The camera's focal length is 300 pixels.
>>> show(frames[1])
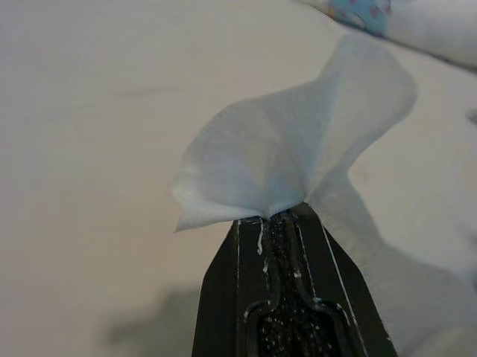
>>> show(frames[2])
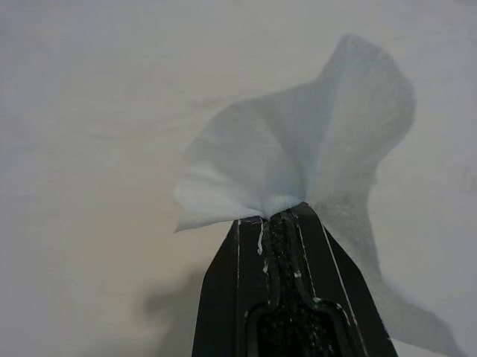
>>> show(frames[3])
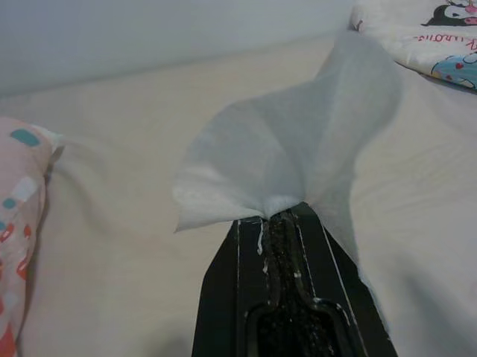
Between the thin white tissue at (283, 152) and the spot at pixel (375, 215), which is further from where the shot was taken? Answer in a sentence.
In this photo, of the spot at pixel (375, 215) and the thin white tissue at (283, 152), the more distant one is the spot at pixel (375, 215).
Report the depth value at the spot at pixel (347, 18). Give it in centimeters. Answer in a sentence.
The depth of the spot at pixel (347, 18) is 90.7 cm.
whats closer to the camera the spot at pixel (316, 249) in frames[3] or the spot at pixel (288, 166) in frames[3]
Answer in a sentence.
In the comparison between the spot at pixel (316, 249) in frames[3] and the spot at pixel (288, 166) in frames[3], the closer to the camera is the spot at pixel (316, 249) in frames[3].
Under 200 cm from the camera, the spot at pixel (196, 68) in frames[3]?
yes
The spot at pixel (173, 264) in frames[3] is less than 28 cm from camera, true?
no
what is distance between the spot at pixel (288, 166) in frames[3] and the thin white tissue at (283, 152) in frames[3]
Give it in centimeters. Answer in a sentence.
As the crow flies, the spot at pixel (288, 166) in frames[3] to the thin white tissue at (283, 152) in frames[3] is 0.5 cm.
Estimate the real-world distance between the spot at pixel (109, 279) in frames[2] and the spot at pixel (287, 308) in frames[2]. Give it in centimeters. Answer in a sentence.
The straight-line distance between the spot at pixel (109, 279) in frames[2] and the spot at pixel (287, 308) in frames[2] is 14.8 cm.
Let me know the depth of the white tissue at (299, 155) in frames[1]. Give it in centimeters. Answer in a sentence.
The camera is separated from the white tissue at (299, 155) in frames[1] by 9.4 cm.
